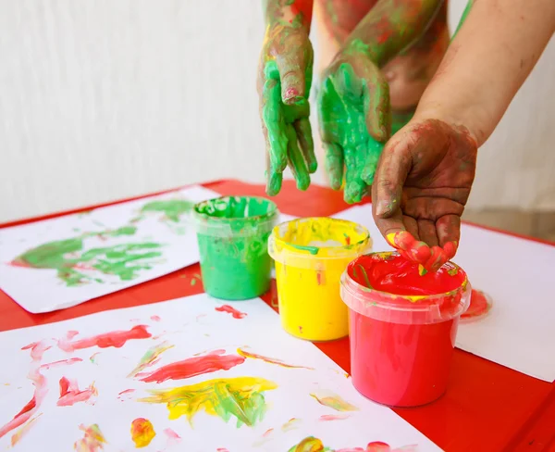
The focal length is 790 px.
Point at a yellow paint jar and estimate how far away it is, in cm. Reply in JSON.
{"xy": [314, 273], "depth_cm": 66.0}
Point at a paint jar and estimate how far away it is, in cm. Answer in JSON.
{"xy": [402, 327], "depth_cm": 57.6}
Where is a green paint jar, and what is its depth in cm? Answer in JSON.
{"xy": [235, 245], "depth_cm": 74.0}
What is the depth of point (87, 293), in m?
0.762
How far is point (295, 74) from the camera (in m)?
0.667
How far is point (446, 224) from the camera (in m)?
0.666
